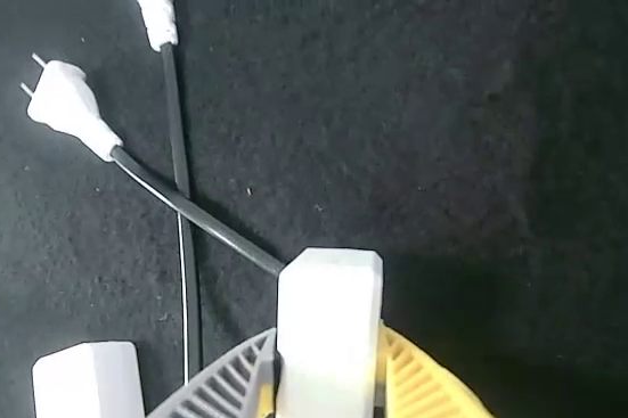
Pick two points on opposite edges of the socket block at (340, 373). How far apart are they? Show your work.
Actual span ≈ 2.1 cm
Edge pixels: (280, 372), (375, 375)
Span in the image = √((375 - 280)² + (375 - 372)²) = 95 px
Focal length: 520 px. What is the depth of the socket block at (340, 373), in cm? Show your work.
Distance = focal length × actual span / span in the image = 520 × 2.1 / 95 = 11.5 cm
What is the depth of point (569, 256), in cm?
13.3
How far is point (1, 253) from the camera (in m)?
0.22
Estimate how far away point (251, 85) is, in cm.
17.4
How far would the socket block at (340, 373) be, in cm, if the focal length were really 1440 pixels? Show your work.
Distance = focal length × actual span / span in the image = 1440 × 2.1 / 95 = 31.8 cm
